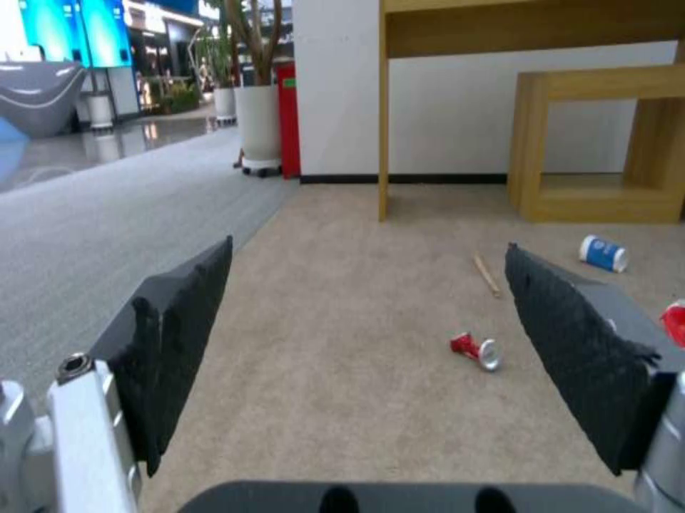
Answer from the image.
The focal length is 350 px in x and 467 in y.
Q: distance camera pixel (x=58, y=159)
A: I'd say 3.77 metres.
Q: Compute the depth of pixel (x=518, y=452) in camera coordinates.
A: Somewhere near 0.64 metres.
Q: What's the depth to pixel (x=624, y=219)?
A: The camera is 1.50 metres from pixel (x=624, y=219).
Q: Figure out whether pixel (x=165, y=489) or pixel (x=465, y=180) is nearer the camera.
A: Pixel (x=165, y=489) is in front.
Q: How much farther off is pixel (x=101, y=249) than pixel (x=254, y=462)?
A: That's about 0.89 metres.
Q: Find the distance between pixel (x=254, y=462) and pixel (x=58, y=159).
A: roughly 4.40 metres
